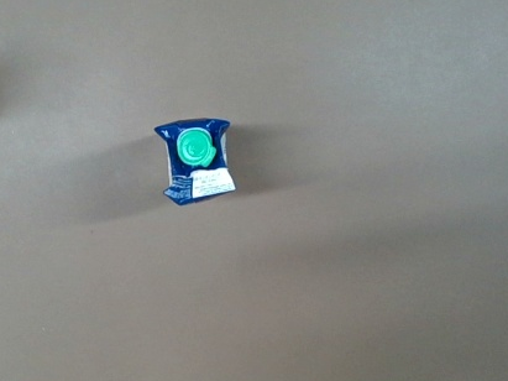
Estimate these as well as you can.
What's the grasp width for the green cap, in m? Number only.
0.030
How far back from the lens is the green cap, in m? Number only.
0.421
